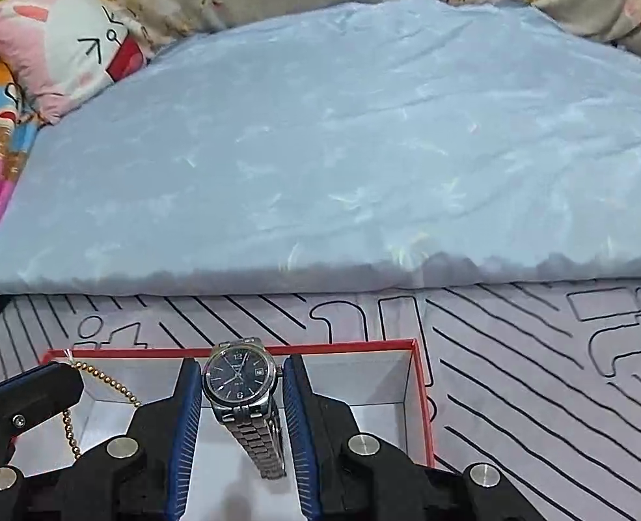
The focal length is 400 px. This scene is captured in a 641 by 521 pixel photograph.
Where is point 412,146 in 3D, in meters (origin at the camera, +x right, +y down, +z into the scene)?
(0.096, -0.114, 0.393)

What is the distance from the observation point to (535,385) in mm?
231

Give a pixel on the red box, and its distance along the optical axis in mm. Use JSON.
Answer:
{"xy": [425, 420], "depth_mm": 167}

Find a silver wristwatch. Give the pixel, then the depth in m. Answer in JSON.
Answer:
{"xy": [241, 378], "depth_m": 0.116}

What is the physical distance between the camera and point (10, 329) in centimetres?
31.6

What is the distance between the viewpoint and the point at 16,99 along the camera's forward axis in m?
0.568

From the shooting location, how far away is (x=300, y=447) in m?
0.080

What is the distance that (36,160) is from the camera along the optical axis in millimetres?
531

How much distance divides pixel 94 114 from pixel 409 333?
67.6 centimetres

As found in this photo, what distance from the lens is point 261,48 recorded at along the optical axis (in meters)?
0.752

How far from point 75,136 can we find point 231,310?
49.6 cm

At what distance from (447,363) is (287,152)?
0.266m

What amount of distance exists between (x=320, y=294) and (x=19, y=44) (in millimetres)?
801

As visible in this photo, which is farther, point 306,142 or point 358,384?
point 306,142

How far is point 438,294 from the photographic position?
11.66 inches

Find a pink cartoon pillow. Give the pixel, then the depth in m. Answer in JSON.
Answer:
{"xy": [66, 42], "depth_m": 0.633}

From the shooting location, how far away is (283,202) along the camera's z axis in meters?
0.347

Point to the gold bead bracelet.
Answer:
(105, 384)

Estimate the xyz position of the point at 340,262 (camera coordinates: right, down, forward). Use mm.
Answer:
(14, 2, 290)

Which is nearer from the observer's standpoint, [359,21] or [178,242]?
[178,242]

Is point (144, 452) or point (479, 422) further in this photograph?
point (479, 422)
